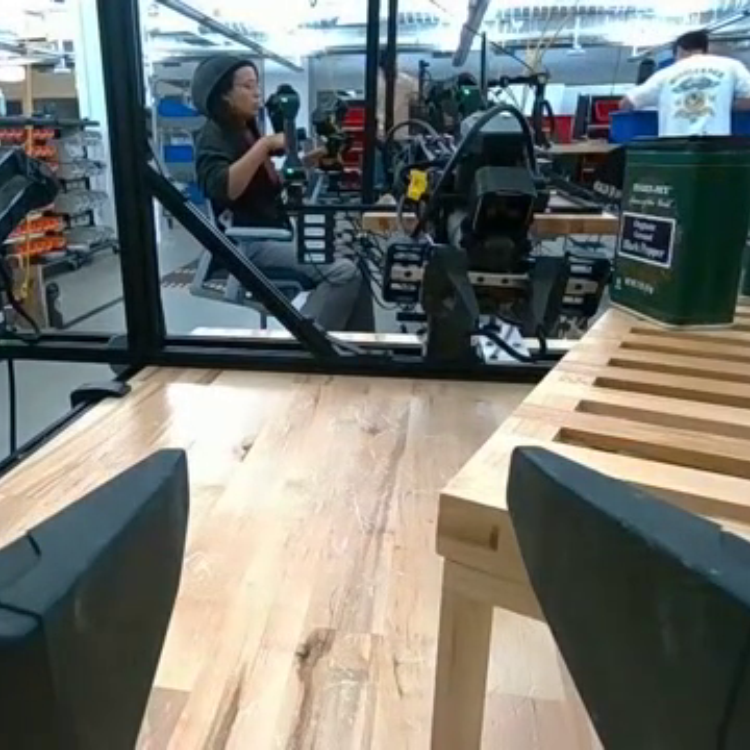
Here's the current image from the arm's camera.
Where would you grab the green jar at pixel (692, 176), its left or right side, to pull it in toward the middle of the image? left
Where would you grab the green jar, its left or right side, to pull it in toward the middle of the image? left
